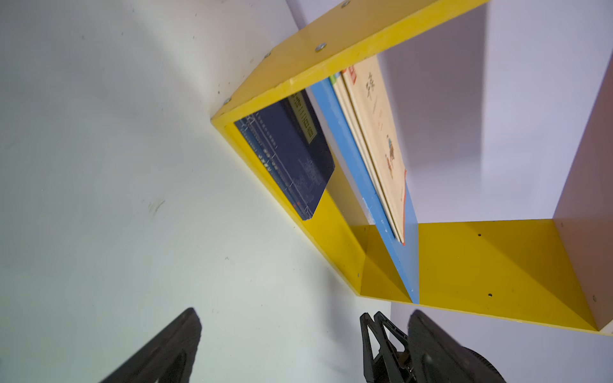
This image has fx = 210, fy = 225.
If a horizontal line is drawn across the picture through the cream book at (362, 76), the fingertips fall below it.
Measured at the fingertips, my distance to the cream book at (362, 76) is 0.24 m.
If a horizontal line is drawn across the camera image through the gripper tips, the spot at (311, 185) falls above it.
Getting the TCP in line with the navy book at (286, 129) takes 0.03 m left and 0.03 m up.
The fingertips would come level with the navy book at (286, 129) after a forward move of 0.26 m.
